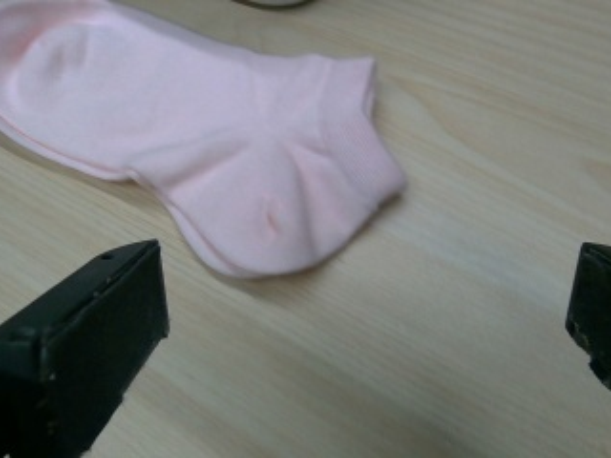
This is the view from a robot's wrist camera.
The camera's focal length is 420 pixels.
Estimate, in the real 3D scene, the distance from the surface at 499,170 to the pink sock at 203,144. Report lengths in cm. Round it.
12 cm.

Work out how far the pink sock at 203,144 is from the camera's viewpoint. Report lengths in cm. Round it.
18 cm.

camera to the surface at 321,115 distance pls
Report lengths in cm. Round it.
18 cm.

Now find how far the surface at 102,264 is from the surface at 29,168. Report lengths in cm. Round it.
13 cm.

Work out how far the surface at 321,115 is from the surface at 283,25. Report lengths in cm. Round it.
6 cm.

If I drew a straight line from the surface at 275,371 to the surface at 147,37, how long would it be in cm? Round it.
17 cm.

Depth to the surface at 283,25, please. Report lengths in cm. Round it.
20 cm.

